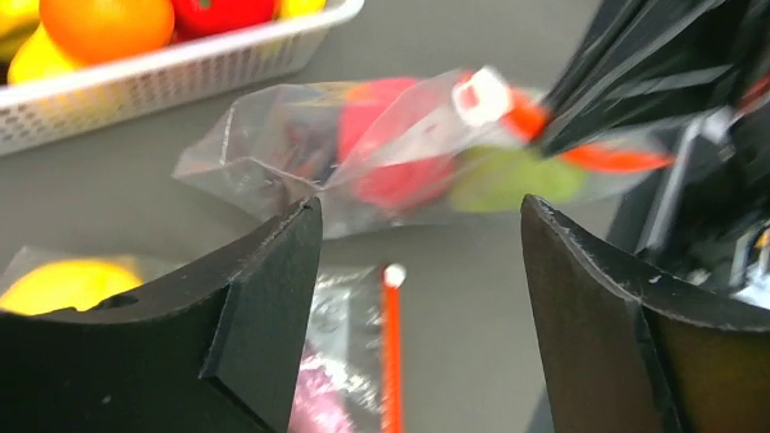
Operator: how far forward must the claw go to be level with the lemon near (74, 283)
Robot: about 34 mm
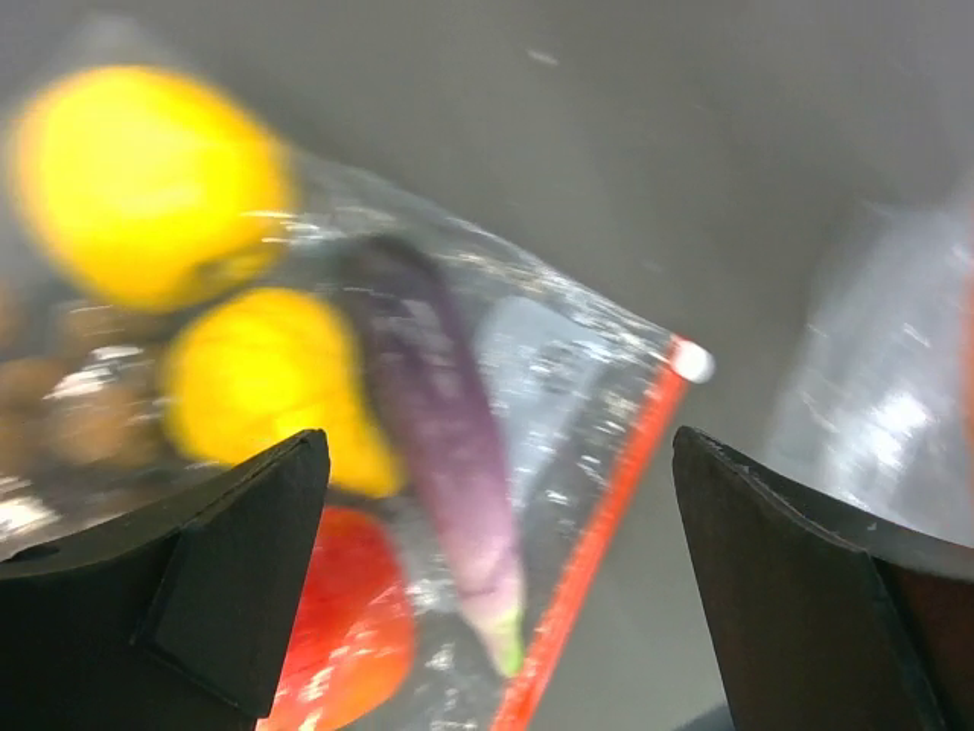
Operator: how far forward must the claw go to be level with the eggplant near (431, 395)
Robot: about 51 mm
